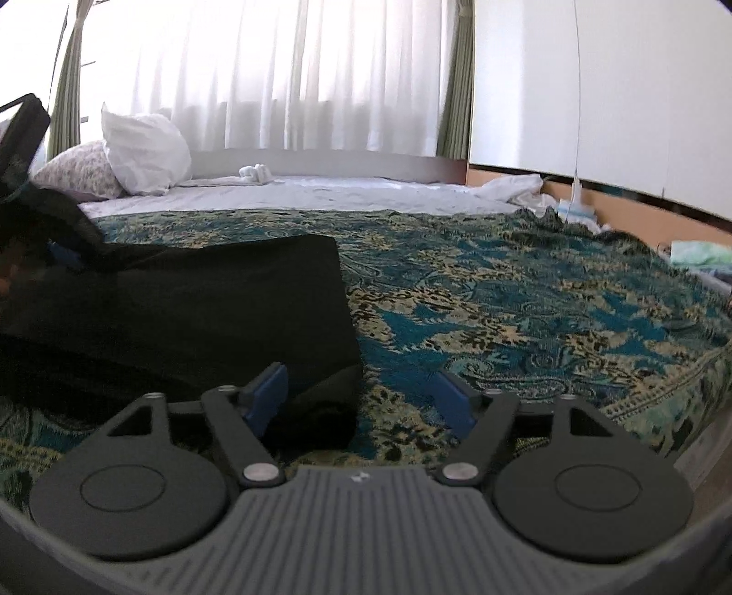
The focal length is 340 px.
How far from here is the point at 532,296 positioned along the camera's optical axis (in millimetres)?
291

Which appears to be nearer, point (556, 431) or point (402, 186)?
point (556, 431)

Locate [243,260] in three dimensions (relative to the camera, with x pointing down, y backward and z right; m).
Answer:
(-0.024, -0.255, -0.091)

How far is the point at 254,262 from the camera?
252 millimetres

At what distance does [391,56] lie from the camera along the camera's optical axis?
153.7cm

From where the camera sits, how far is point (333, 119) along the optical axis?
1.618m

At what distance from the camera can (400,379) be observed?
17.2cm

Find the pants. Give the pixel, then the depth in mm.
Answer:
(220, 298), 200 mm

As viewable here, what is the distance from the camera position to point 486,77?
1379 mm

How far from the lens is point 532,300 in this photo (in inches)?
11.10

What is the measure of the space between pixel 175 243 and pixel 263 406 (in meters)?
0.384

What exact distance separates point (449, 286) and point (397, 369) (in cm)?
15.0

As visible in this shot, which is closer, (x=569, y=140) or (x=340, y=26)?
(x=569, y=140)

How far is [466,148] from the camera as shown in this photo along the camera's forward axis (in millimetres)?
1661

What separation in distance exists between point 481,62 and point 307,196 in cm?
130.2

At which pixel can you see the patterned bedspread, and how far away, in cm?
(526, 298), 28.8 cm

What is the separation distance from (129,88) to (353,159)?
133.2 cm

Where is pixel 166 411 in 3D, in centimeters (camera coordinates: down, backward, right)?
(3.1, -7.4, -5.0)

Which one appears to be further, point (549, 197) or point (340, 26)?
point (340, 26)
